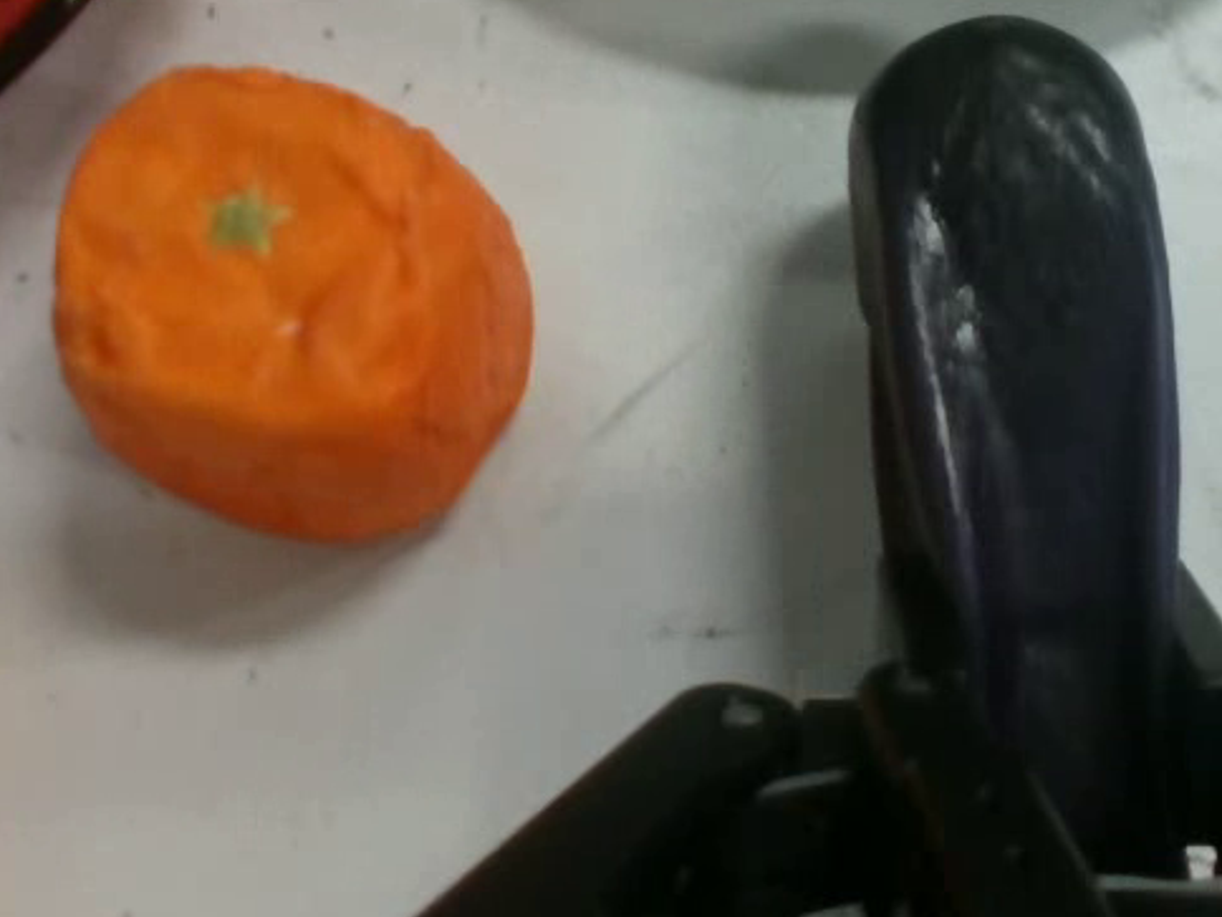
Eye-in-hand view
For my lab report, what is the width of the orange? No need to be exact. Answer: 0.06 m
From the camera, how far is the glossy eggplant? No need to be exact. Answer: 0.17 m
What's the range from the camera to the orange? No need to be exact. Answer: 0.18 m
